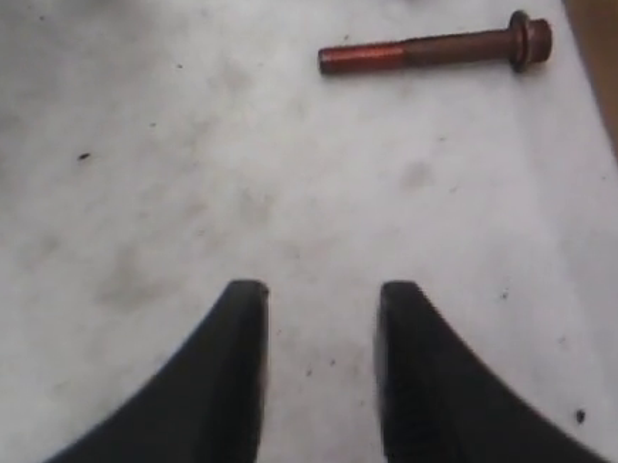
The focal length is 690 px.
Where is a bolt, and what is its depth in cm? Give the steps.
Position in the image: (523, 43)
Edge pixels: (352, 73), (552, 35)
Size in pixels = √((552 − 352)² + (73 − 35)²) = 204 px
Actual size ≈ 6.4 cm
Depth = focal length × actual size ÷ size in pixels = 690 × 6.4 ÷ 204 = 21.6 cm
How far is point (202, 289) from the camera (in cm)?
22.0
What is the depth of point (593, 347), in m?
0.23
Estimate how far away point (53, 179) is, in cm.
21.7
